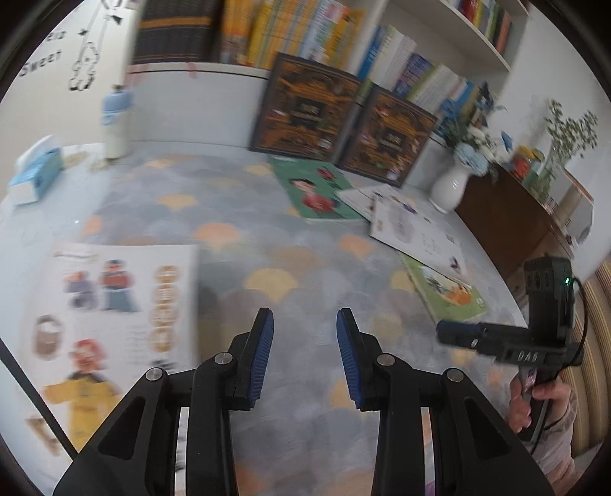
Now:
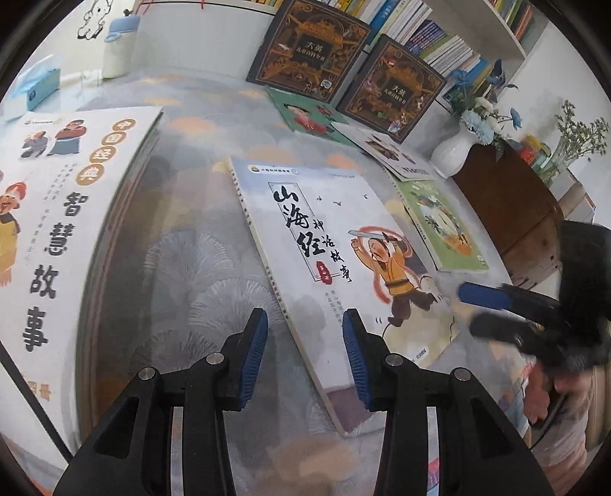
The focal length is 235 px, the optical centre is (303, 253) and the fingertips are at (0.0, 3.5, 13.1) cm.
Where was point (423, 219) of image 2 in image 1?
[425, 283]
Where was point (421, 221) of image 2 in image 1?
[423, 285]
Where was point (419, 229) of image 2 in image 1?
[421, 295]
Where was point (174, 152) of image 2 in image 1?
[209, 273]
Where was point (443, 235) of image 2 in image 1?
[444, 292]
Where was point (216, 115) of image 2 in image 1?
[232, 213]
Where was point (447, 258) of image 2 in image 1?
[447, 314]
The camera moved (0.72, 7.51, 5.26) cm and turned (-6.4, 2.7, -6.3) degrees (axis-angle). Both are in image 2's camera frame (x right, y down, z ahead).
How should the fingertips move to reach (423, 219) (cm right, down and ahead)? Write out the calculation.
Match in image 1: (425, 283)
Lens distortion: too large to triangulate
Estimated depth ≈ 28.6 cm
Right of the camera ≈ 16.3 cm
Down from the camera ≈ -4.7 cm
Offset = (right, down, depth) − fingertips = (16.3, -4.7, 28.6) − (0.0, 3.5, 13.1) = (16.3, -8.2, 15.5) cm
Would closing now pinch that exact spot? no
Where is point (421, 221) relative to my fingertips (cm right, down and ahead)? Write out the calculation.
Match in image 1: (423, 285)
Lens distortion: too large to triangulate
Estimated depth ≈ 28.1 cm
Right of the camera ≈ 15.7 cm
Down from the camera ≈ -4.3 cm
Offset = (right, down, depth) − fingertips = (15.7, -4.3, 28.1) − (0.0, 3.5, 13.1) = (15.7, -7.8, 15.0) cm
Would closing now pinch that exact spot? no
